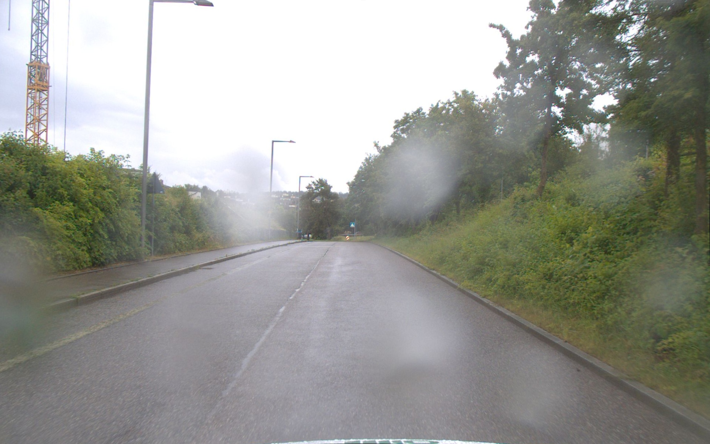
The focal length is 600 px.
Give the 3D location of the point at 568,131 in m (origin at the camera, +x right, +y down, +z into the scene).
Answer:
(7.34, -2.93, 21.12)

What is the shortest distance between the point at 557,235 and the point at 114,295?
9.31 meters

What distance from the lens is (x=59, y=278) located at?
522 inches

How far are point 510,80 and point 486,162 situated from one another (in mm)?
10690

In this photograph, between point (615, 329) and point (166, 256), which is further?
point (166, 256)

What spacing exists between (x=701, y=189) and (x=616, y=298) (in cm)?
175

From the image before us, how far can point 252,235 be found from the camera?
139 feet

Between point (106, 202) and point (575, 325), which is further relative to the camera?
point (106, 202)

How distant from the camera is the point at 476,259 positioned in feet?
48.7

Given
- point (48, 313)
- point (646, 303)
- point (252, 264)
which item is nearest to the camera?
point (646, 303)

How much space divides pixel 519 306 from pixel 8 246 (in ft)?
32.9

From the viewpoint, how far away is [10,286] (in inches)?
453

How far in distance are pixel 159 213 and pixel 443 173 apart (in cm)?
1829

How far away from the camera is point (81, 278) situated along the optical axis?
1421 centimetres

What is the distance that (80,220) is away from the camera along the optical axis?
15188 mm

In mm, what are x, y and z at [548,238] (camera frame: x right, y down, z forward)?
(3977, 401, 12683)

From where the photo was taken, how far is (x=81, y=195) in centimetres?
1553

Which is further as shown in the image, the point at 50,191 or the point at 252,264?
the point at 252,264

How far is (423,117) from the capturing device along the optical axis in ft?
208

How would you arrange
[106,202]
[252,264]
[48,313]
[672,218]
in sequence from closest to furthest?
[672,218] → [48,313] → [106,202] → [252,264]

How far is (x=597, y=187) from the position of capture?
46.2 feet

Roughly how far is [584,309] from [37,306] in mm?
8497

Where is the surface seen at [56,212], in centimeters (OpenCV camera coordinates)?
(-774, -13, 1516)
